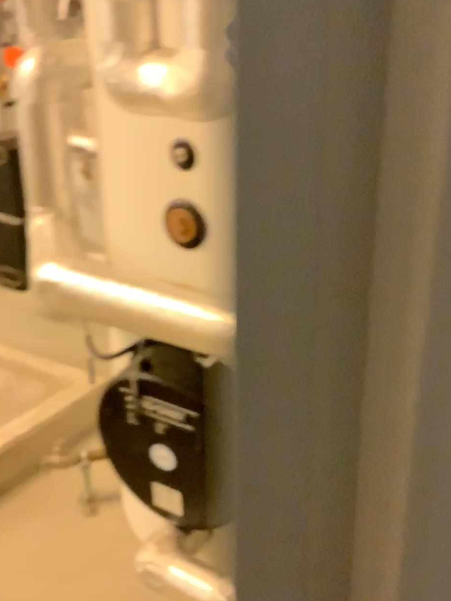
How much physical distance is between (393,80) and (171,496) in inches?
66.4

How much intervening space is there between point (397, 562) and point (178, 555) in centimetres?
168

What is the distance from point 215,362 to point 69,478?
2.99 ft

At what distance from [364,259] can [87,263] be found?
147 centimetres

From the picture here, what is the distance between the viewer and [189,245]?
157 cm

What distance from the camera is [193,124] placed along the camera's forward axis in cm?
148

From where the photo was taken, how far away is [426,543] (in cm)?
14

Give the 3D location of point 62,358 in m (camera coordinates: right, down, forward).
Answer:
(-0.60, 0.21, 2.92)

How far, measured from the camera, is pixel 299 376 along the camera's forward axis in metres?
0.17

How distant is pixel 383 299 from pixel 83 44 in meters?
1.66

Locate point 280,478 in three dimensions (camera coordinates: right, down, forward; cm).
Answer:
(1, 4, 18)

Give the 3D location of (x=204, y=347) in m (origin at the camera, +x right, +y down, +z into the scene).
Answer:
(-0.04, 0.08, 1.42)

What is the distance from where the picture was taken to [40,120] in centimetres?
175

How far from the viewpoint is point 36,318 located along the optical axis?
10.7ft

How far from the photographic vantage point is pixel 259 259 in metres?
0.17

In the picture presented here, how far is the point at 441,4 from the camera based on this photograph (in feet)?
0.37

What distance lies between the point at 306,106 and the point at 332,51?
1 centimetres

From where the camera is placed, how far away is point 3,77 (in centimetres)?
290
